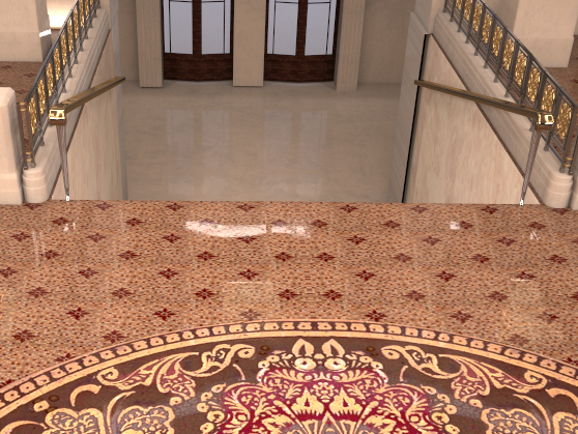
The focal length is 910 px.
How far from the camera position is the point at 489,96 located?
29.3 ft

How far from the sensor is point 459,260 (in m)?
6.81

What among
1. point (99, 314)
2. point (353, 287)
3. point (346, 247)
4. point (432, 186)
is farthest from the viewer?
point (432, 186)

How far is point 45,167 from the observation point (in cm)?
743

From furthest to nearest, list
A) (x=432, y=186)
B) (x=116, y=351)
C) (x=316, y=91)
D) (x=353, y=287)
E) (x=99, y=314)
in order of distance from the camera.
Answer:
(x=316, y=91), (x=432, y=186), (x=353, y=287), (x=99, y=314), (x=116, y=351)

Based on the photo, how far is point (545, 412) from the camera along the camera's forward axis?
17.1 ft

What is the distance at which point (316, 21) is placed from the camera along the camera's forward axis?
760 inches

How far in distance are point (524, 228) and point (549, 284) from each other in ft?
2.83

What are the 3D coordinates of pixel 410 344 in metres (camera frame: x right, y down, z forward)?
(0.77, 0.80, 5.79)

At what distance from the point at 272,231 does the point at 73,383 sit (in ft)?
7.70

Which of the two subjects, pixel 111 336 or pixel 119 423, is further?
pixel 111 336

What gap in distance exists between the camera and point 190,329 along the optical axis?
582cm

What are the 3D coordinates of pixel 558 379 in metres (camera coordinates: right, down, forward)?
(1.62, 0.97, 5.52)

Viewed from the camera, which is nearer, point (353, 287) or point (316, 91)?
point (353, 287)

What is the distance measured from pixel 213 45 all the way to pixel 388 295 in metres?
13.8

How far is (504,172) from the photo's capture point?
8734mm

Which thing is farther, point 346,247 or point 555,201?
point 555,201

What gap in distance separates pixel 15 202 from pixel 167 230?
131 centimetres

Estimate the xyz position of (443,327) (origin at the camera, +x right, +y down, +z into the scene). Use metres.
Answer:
(1.00, 0.72, 5.97)

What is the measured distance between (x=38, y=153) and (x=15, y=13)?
3386 mm

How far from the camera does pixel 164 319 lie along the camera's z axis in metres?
5.90

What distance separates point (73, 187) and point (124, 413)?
3.99 meters

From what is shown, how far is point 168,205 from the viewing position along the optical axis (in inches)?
292
